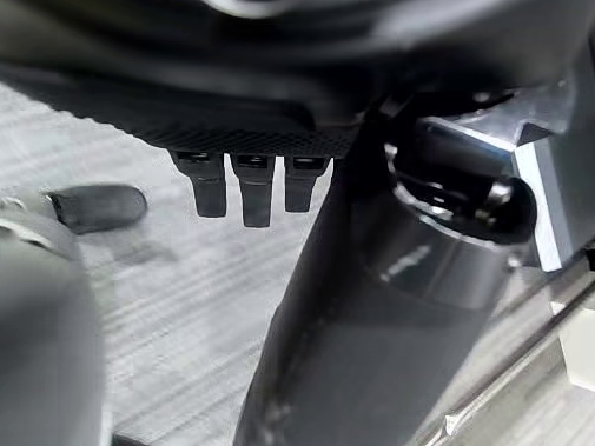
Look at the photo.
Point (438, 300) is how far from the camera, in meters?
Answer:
0.062 m.
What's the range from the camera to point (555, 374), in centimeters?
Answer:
104.3 cm.
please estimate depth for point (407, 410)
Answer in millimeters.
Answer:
75 mm.
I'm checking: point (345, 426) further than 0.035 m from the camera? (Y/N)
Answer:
Y.
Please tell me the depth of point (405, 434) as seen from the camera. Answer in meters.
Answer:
0.078 m.
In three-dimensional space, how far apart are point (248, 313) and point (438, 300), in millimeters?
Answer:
627 mm.
